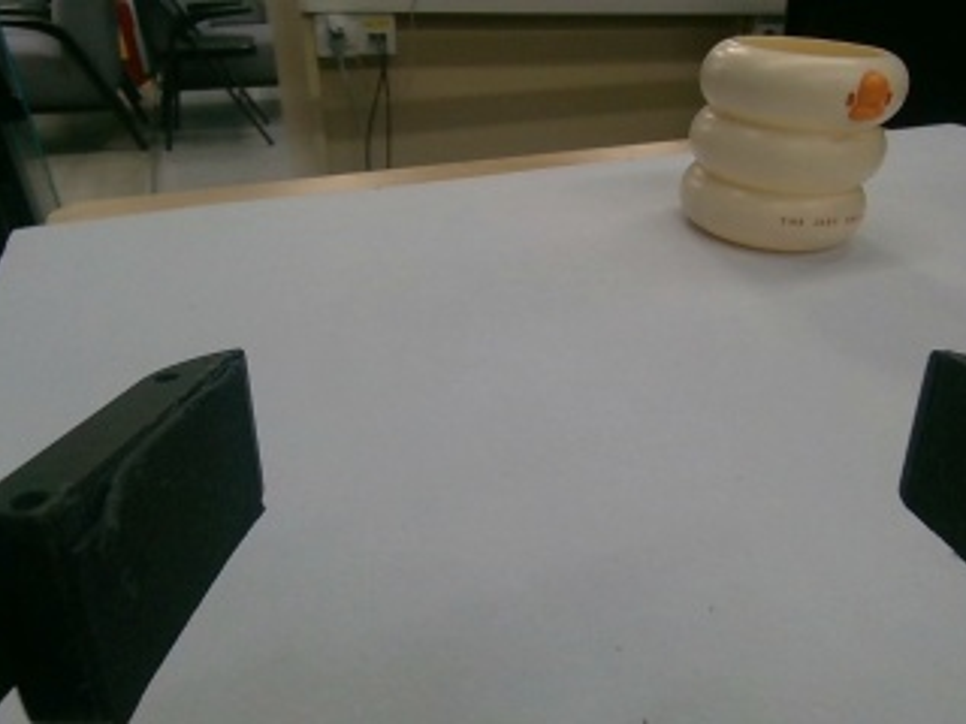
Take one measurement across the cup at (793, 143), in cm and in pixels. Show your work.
Physical size ≈ 9.9 cm
Edges: (693, 127), (884, 159)
Size in the image = √((884 − 693)² + (159 − 127)²) = 194 px
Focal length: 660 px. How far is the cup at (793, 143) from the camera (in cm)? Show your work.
Depth = focal length × physical size ÷ size in the image = 660 × 9.9 ÷ 194 = 33.7 cm
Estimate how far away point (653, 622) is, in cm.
16.0
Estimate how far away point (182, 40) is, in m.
3.10
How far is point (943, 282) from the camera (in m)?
0.34
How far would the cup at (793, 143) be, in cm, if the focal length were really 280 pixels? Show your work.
Depth = focal length × physical size ÷ size in the image = 280 × 9.9 ÷ 194 = 14.3 cm
